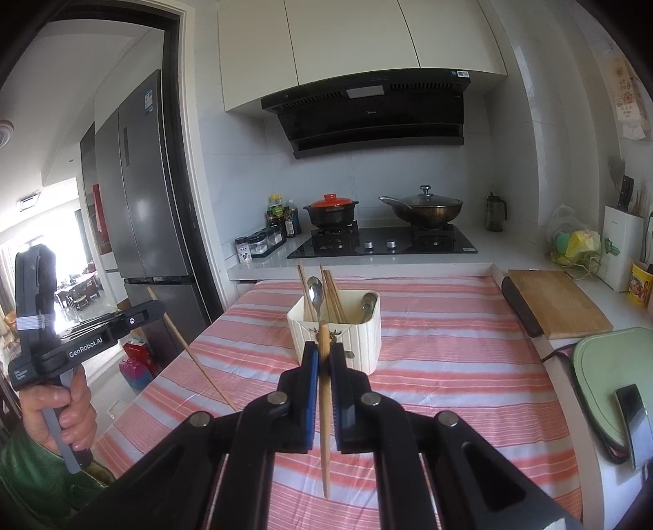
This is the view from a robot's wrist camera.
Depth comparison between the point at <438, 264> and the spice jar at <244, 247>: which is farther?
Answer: The spice jar at <244, 247>.
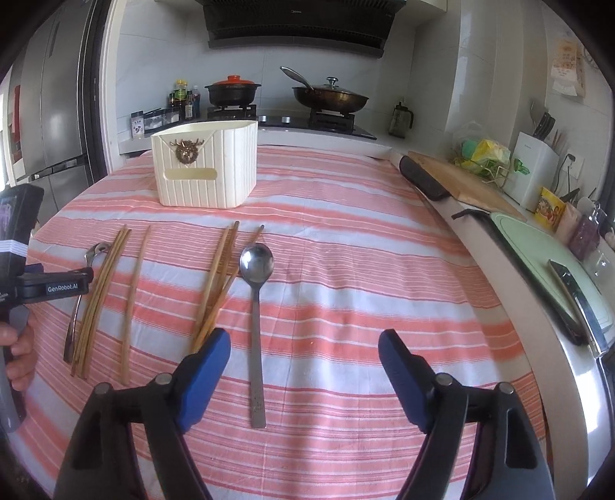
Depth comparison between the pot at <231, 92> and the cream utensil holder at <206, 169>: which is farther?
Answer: The pot.
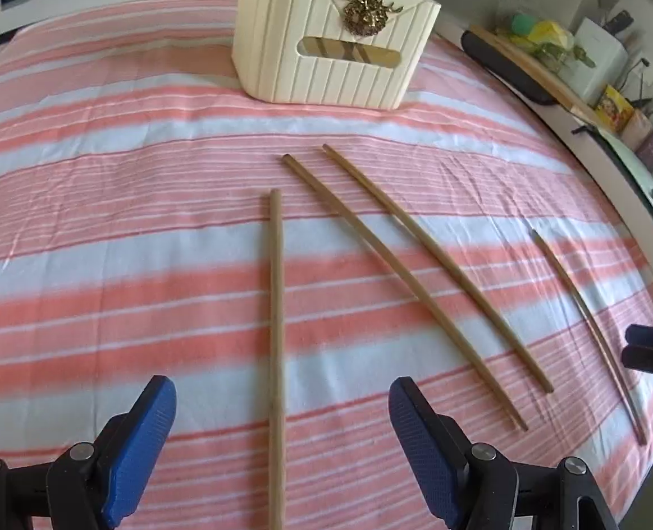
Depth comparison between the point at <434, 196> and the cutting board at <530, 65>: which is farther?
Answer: The cutting board at <530, 65>.
